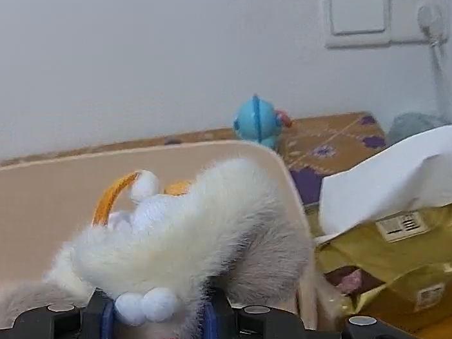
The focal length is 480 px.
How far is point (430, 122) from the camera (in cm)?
56.2
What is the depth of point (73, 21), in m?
0.541
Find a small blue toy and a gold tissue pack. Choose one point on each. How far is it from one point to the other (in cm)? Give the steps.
Small blue toy: pixel (258, 118), depth ≈ 48.9 cm
Gold tissue pack: pixel (403, 247), depth ≈ 27.0 cm
Gap in the image plane ≈ 11.6 cm
Depth gap = 48.9 - 27.0 = 21.9 cm
Distance = √(gap in the image plane² + depth gap²) = √(11.6² + 21.9²) = 24.8 cm
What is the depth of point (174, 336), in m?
0.116
